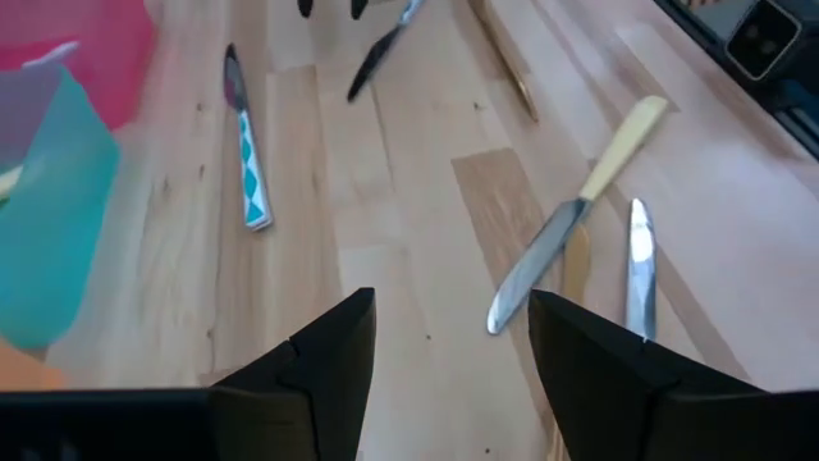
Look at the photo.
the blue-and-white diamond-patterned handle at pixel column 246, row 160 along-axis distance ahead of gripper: 0.199 meters
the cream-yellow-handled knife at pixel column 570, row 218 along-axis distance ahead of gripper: 0.143 meters
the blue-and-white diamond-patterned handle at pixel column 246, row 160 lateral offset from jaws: left by 0.131 meters
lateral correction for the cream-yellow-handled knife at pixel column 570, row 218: right
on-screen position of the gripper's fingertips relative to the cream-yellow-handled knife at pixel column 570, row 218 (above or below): below
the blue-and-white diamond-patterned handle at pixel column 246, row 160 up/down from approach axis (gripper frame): up by 0.004 meters
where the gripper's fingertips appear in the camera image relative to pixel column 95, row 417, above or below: above
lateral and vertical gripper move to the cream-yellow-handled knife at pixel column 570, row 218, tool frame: right by 0.084 meters, then down by 0.021 meters
